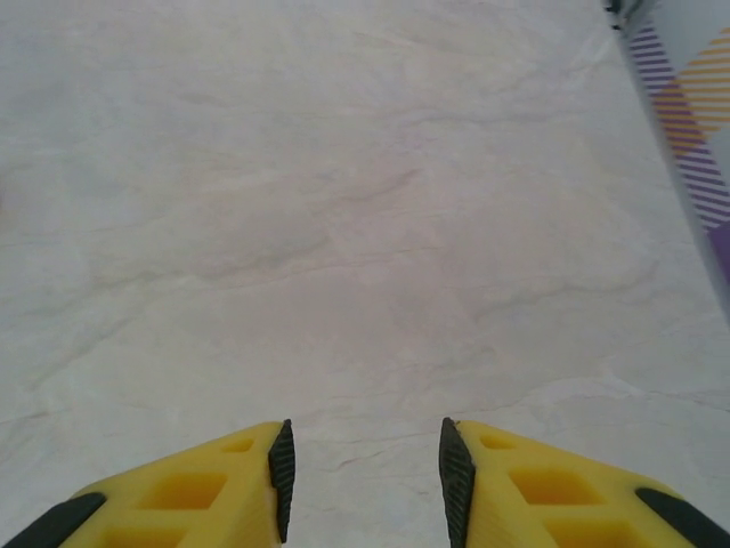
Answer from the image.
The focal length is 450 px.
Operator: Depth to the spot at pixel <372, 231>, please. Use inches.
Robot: 13.1in
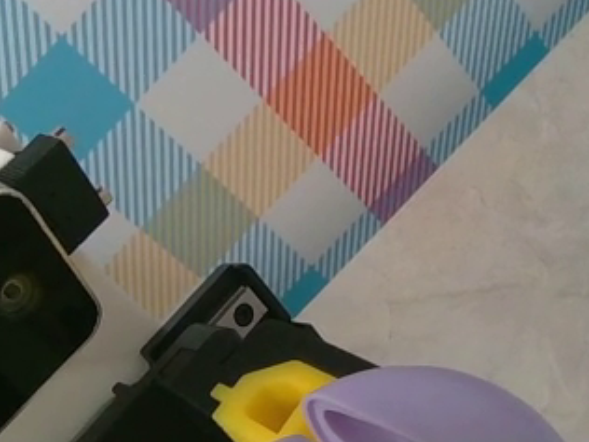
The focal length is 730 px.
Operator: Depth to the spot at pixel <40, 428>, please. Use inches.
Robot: 6.3in
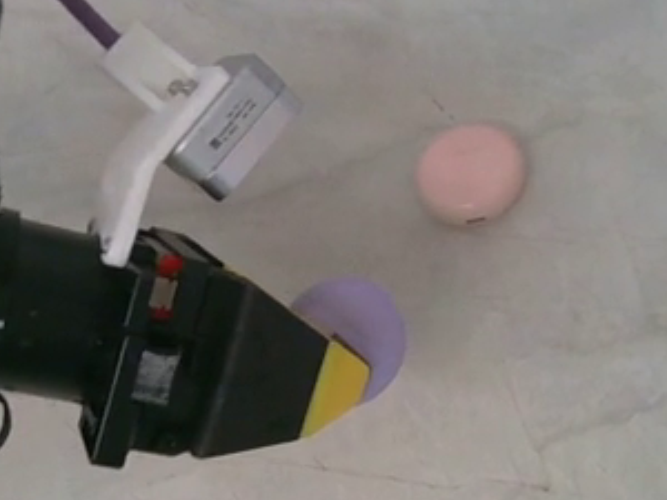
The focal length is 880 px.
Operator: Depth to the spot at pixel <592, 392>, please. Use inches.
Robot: 14.6in
